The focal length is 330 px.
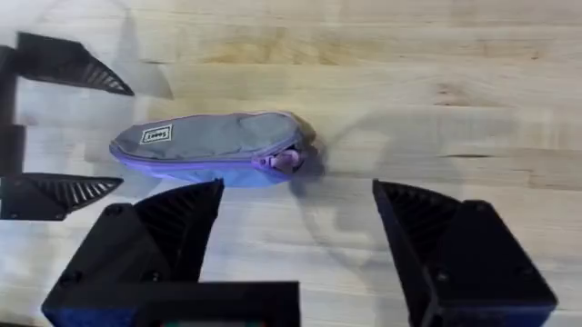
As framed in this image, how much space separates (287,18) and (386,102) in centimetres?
15.9

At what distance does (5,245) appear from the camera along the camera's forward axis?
0.479 meters

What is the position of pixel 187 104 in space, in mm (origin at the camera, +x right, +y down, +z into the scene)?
(-139, -70, 433)

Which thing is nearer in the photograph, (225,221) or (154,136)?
(154,136)

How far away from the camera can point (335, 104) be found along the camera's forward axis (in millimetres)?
408

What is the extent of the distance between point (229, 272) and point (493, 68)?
0.406 metres

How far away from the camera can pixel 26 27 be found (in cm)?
46.1

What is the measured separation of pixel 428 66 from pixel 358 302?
11.81 inches

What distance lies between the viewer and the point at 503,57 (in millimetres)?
380

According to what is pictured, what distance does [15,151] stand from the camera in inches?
12.26

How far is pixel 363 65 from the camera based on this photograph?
1.317 ft

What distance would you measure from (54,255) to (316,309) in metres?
0.374

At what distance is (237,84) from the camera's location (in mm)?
423

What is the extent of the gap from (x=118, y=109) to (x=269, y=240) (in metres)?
0.267

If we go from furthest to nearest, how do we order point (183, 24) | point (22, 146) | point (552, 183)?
point (183, 24), point (552, 183), point (22, 146)

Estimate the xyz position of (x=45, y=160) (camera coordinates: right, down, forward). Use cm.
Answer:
(-34.9, 0.2, 46.5)

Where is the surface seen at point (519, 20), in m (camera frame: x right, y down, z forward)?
(0.255, -0.157, 0.376)

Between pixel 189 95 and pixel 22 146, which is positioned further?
pixel 189 95

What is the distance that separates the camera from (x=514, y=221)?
15.22 inches

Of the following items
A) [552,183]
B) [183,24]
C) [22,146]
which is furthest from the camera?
[183,24]

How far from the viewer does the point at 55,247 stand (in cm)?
46.8

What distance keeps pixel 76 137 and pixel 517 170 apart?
0.564m

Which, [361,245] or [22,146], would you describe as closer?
[22,146]
